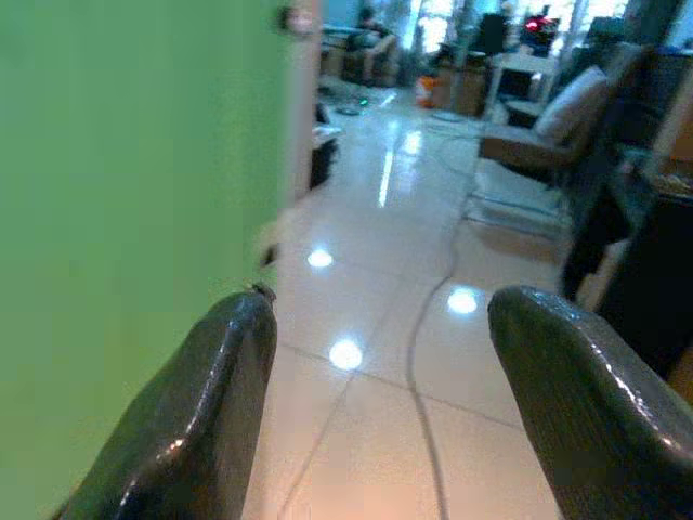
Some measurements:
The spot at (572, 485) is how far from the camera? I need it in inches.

2.8 in.

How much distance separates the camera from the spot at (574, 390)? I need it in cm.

7.0 cm.

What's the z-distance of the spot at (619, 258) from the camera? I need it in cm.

99.8 cm.

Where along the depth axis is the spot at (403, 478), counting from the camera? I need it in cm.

86.1 cm.

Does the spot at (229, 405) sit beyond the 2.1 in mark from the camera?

Yes.

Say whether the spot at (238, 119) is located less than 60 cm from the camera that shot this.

Yes.

